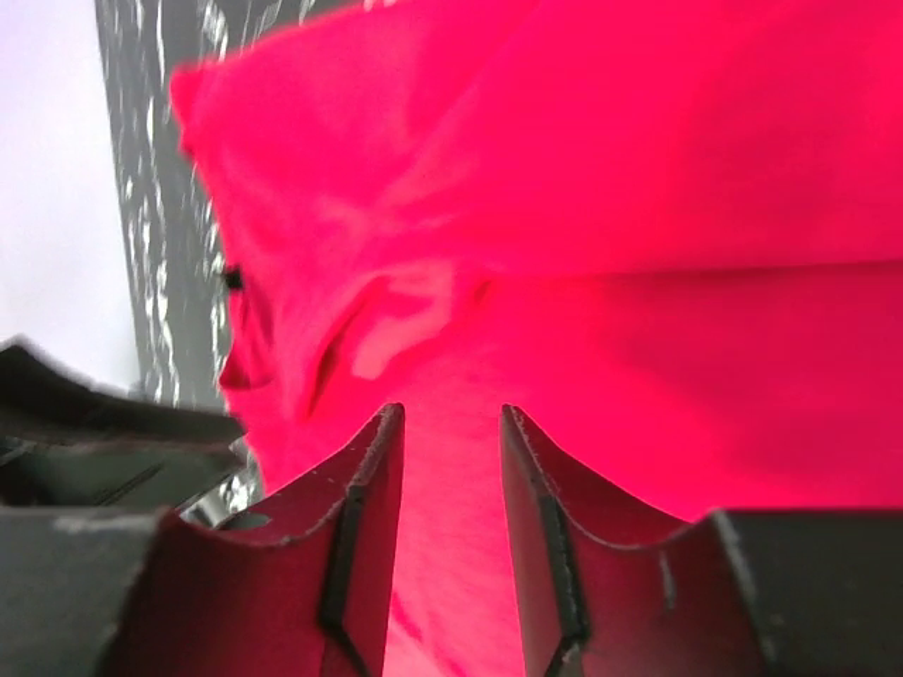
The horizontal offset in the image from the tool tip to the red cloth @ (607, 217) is 4.2 centimeters right.
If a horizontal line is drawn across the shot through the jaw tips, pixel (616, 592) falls below it.
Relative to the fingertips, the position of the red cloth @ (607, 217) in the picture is higher.
